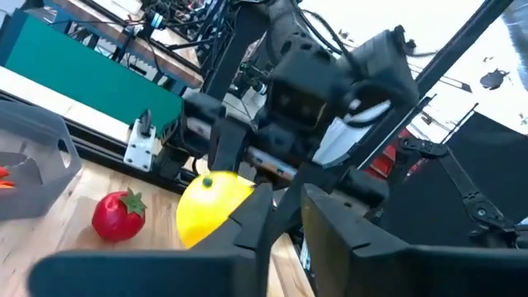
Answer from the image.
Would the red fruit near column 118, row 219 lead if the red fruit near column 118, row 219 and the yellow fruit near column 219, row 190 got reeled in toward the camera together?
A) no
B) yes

A)

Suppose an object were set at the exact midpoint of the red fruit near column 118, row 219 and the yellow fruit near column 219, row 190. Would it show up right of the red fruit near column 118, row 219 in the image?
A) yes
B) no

A)

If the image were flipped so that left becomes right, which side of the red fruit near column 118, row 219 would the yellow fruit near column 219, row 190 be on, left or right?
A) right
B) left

B)

